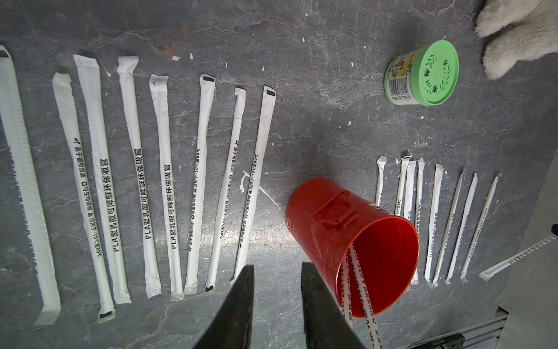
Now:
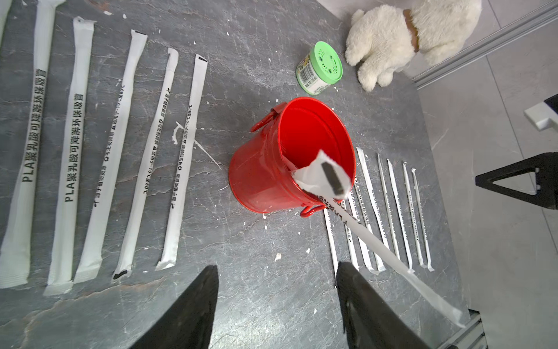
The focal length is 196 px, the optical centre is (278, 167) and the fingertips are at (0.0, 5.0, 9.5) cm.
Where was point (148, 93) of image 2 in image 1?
[219, 146]
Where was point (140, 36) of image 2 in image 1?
[208, 85]
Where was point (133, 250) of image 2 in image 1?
[215, 273]
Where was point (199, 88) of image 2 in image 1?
[265, 132]
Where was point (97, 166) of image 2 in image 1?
[187, 219]
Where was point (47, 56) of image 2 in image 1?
[138, 130]
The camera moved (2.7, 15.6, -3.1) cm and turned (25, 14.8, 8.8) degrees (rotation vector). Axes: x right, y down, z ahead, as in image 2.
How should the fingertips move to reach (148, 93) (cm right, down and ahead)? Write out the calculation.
Match in image 1: (219, 146)
Lens distortion: small
Without the rotation = (219, 146) rotated by (-25, -14.8, -8.8) degrees = (155, 253)
Disparity in y = 253 − 93 = 160 px
Pixels from centre = 253 − 167 = 86 px
Depth = (focal length × move down − pixels from centre × move ahead) ÷ disparity = (196 × 15.6 − 86 × (-3.1)) ÷ 160 = (3057.6 − (-266.6)) ÷ 160 = 3324.2 ÷ 160 = 20.8 cm
Right of the camera ≈ -13.8 cm
Down from the camera ≈ -7.3 cm
Offset = (right, down, depth) − fingertips = (-13.8, -7.3, 20.8) − (0.0, 5.0, 9.5) = (-13.8, -12.3, 11.3) cm
Would closing now pinch that exact spot? no
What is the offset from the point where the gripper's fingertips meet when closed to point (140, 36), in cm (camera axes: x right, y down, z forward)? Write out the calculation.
Match in image 1: (208, 85)
Lens distortion: small
Without the rotation = (208, 85) rotated by (-25, -14.8, -8.8) degrees = (145, 187)
Disparity in y = 187 − 36 = 151 px
Pixels from centre = 187 − 167 = 20 px
Depth = (focal length × move down − pixels from centre × move ahead) ÷ disparity = (196 × 15.6 − 20 × (-3.1)) ÷ 151 = (3057.6 − (-62)) ÷ 151 = 3119.6 ÷ 151 = 20.7 cm
Right of the camera ≈ -14.7 cm
Down from the camera ≈ -12.9 cm
Offset = (right, down, depth) − fingertips = (-14.7, -12.9, 20.7) − (0.0, 5.0, 9.5) = (-14.7, -17.9, 11.2) cm
Would closing now pinch that exact spot? no
